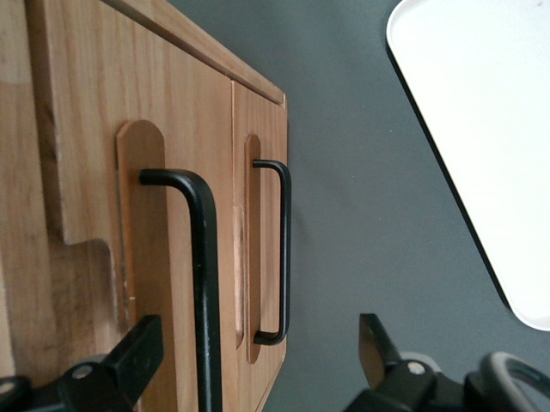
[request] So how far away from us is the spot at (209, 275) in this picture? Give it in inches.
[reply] I'd estimate 5.5 inches.
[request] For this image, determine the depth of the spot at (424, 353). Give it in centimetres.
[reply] Close to 39.8 centimetres.
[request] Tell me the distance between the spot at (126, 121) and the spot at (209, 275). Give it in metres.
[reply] Close to 0.073 metres.
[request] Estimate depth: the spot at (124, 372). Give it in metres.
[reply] I'd say 0.109 metres.
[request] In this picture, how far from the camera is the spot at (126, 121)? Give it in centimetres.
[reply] About 13.7 centimetres from the camera.
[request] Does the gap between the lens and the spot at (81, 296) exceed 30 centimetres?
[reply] No.
